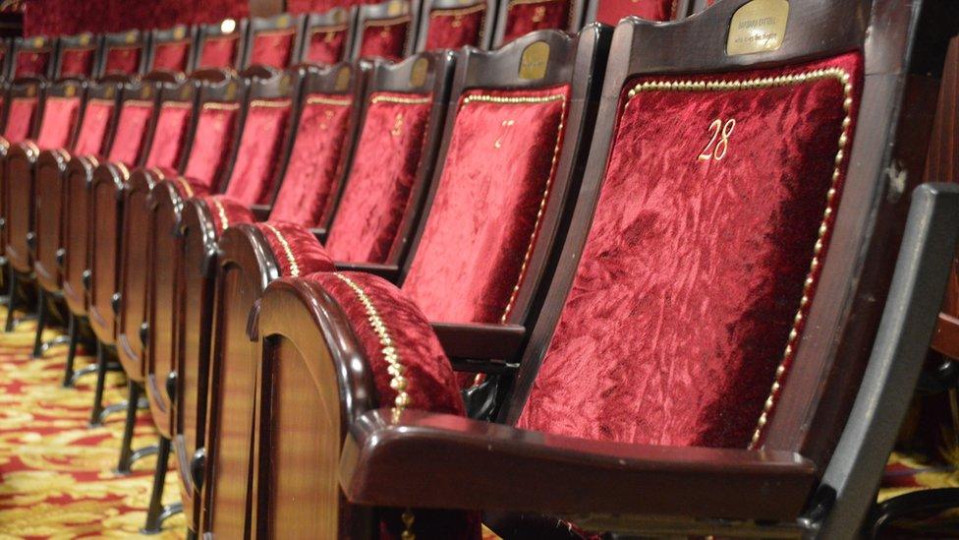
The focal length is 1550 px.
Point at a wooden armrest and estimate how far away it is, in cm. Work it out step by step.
Pixel: (560, 472)
Opposite edges: (344, 456), (812, 488)
Span in pixels = √((812 − 344)² + (488 − 456)²) = 469 px
Actual span ≈ 38.0 cm
Distance = focal length × actual span ÷ span in pixels = 1550 × 38.0 ÷ 469 = 125.6 cm
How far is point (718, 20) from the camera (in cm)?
167.6
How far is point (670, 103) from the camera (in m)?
1.757
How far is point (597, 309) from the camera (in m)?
1.743
